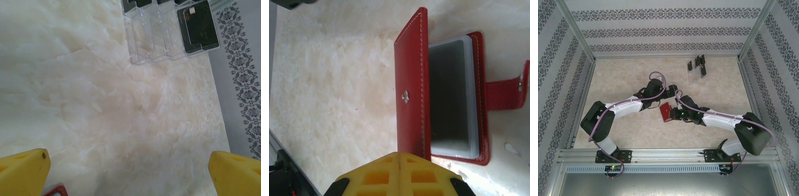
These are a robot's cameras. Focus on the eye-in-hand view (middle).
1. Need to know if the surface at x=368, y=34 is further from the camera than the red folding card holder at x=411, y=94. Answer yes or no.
Yes
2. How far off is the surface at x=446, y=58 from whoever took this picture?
I'd estimate 133 mm.
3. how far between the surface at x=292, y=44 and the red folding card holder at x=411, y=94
Looks like 404 mm.
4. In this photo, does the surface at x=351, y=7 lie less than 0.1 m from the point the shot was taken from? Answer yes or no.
No
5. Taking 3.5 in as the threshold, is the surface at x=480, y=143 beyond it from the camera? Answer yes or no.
Yes
